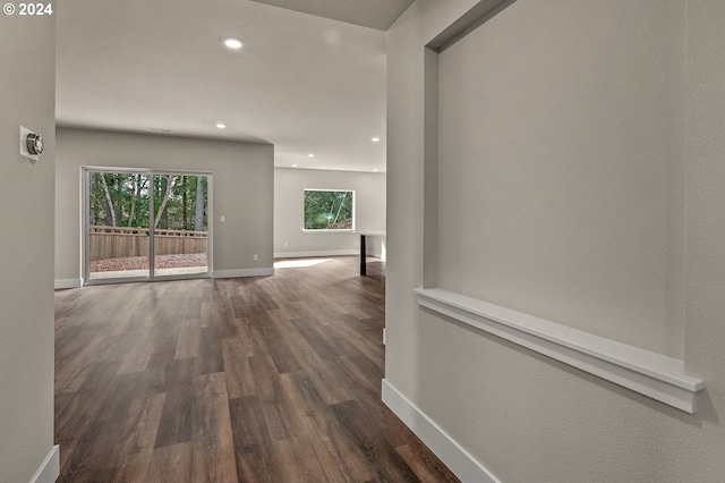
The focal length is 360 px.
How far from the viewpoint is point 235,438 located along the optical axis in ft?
5.96

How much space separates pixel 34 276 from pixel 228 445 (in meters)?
1.12

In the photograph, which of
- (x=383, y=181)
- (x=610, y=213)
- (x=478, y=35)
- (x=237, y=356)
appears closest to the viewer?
(x=610, y=213)

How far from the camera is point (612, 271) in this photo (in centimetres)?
103

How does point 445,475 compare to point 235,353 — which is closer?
point 445,475

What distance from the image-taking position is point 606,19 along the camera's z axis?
104 centimetres

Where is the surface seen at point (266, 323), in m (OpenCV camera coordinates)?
(-1.01, 0.87, 3.78)

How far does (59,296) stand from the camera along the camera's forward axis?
5.03 metres

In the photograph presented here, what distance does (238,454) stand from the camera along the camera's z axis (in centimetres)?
169

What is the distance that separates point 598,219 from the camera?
106 centimetres

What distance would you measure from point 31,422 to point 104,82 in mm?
3550

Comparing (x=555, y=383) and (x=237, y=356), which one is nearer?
(x=555, y=383)

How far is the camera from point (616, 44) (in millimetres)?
1015

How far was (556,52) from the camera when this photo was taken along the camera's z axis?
1186 millimetres

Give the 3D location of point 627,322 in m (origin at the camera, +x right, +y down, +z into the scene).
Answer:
(0.74, 0.23, 1.00)

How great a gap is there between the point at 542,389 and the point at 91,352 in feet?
11.1

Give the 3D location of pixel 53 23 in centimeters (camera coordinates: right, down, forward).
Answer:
(-127, -90, 147)

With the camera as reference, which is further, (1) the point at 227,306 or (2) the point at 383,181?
(2) the point at 383,181

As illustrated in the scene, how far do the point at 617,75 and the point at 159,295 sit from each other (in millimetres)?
5636

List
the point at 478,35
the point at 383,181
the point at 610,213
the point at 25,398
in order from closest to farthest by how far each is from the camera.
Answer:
the point at 610,213 < the point at 25,398 < the point at 478,35 < the point at 383,181

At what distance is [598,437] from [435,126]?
1.40 m

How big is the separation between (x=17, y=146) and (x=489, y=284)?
179 centimetres

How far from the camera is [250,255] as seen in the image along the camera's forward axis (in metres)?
6.84
